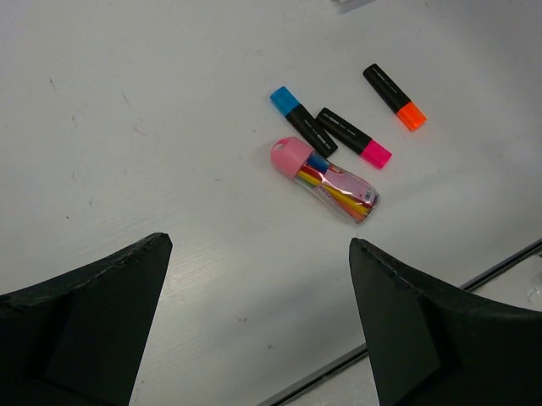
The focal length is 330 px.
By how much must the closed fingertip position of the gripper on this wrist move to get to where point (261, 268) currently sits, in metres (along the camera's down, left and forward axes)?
(0.053, 0.005, 0.224)

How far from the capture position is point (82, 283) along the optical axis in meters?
0.086

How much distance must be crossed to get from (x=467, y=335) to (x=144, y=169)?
375mm

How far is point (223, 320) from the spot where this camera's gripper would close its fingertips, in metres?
0.235

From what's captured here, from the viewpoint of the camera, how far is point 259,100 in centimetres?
42.3

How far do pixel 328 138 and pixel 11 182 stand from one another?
36.3 cm

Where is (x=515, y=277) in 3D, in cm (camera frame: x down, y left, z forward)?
(8.9, -30.1, 40.6)

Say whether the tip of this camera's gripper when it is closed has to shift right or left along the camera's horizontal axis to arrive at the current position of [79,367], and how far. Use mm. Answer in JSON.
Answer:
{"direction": "left", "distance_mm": 41}

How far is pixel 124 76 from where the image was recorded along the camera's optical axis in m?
0.408

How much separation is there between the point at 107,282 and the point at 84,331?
15mm

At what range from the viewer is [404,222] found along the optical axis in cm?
40.9

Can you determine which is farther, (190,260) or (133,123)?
(133,123)

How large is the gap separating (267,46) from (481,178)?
335 mm

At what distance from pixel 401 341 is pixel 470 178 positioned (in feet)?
1.373

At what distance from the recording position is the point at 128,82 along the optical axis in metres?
0.406

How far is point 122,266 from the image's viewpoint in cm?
10.3

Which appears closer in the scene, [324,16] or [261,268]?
[261,268]

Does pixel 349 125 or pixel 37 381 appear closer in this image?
pixel 37 381

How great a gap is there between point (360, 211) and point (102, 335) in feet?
1.009

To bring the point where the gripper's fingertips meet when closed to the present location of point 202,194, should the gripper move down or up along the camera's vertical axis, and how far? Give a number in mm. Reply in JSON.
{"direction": "up", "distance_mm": 30}

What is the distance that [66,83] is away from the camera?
39.6 centimetres

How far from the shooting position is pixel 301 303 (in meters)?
0.370

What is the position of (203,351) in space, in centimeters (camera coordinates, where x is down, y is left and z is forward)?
(15.2, 7.0, 34.5)

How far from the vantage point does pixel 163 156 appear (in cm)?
38.9

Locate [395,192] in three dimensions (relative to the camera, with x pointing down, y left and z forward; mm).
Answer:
(-17, -157, 417)

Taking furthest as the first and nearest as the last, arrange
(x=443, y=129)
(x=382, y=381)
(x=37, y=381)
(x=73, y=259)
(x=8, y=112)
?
(x=443, y=129) → (x=8, y=112) → (x=73, y=259) → (x=382, y=381) → (x=37, y=381)

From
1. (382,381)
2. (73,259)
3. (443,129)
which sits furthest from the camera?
(443,129)
